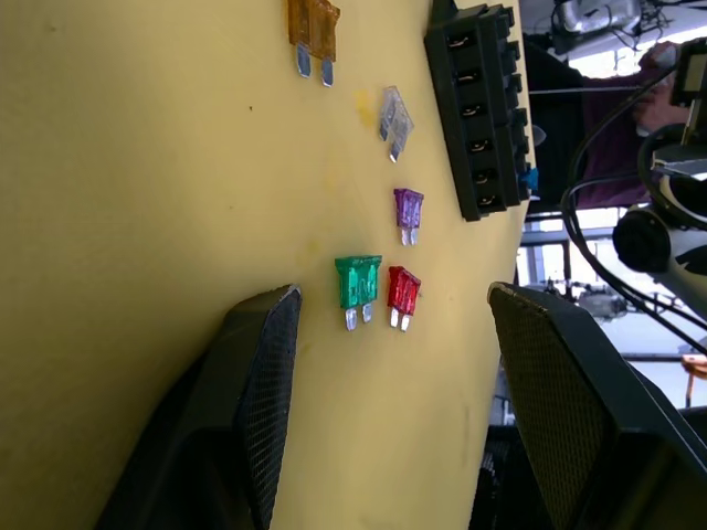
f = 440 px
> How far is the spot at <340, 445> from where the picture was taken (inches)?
4.2
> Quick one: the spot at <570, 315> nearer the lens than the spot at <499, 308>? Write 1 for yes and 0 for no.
1
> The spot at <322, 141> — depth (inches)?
4.2
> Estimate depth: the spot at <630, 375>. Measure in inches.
2.3
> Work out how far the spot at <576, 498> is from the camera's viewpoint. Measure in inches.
2.5
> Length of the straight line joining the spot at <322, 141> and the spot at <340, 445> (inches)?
2.9
